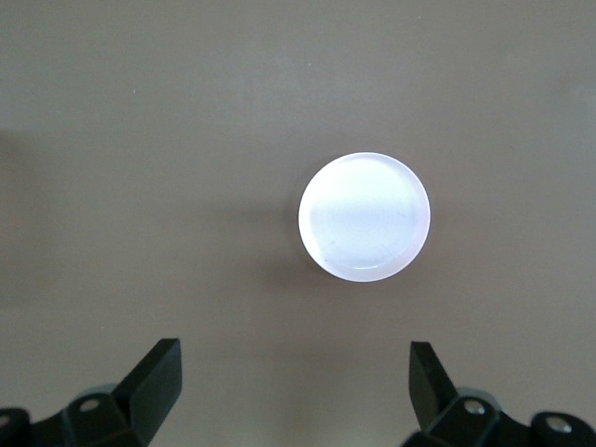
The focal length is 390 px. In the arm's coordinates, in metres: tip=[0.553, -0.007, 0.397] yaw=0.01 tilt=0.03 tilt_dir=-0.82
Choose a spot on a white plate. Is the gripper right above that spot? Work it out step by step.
White plate: pixel (363, 219)
Spot straight below the gripper: (308, 213)
Error right in the image ≈ 0.079 m
Error up in the image ≈ -0.013 m
Image right, in the arm's axes = (cos(yaw), sin(yaw)) = (cos(0.01), sin(0.01)) = (1.000, 0.010)
Image up, in the arm's axes = (-sin(yaw), cos(yaw)) = (-0.010, 1.000)
Move = error right · image right + error up · image up = 0.079 · (1.000, 0.010) + (-0.013) · (-0.010, 1.000) = (0.079, -0.012) m
New position = tip + move = (0.553, -0.007) + (0.079, -0.012) = (0.632, -0.019) m
Length of the move = √(0.079² + (-0.012)²) = 0.080 m
Lined up (within 0.02 m)? 0.080 ≥ 0.02, so no
